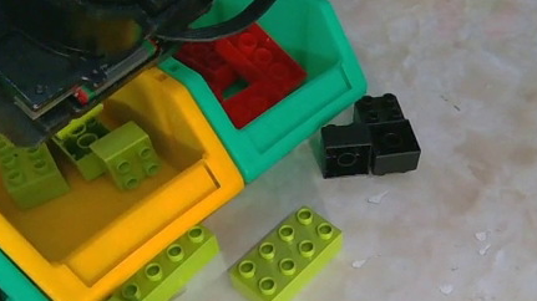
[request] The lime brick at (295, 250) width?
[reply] 1.4 inches
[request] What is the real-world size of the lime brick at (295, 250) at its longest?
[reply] 2.5 inches
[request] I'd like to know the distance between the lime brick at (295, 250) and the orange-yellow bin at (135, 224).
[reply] 3.5 inches
